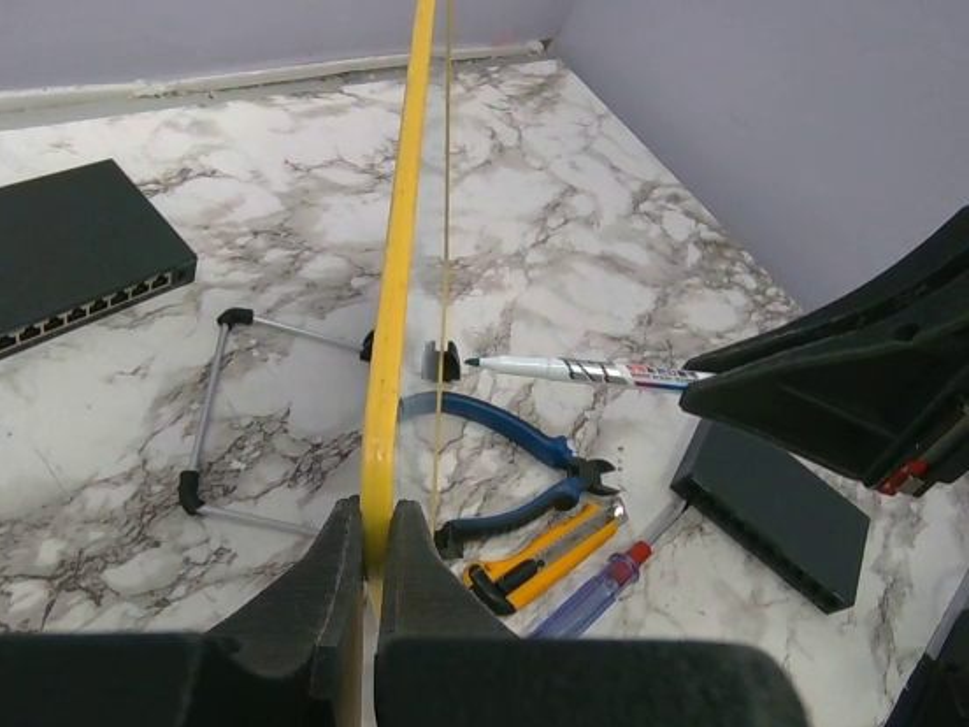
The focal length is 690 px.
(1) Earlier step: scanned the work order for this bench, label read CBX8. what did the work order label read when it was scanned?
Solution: The work order label read CBX8.
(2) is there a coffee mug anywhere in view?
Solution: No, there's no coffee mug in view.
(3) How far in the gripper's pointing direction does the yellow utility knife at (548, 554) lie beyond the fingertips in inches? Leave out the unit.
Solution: 5.6
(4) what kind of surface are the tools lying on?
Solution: They're on a white surface with a dark marble pattern.
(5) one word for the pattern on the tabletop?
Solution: Marbled
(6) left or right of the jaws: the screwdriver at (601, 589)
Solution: right
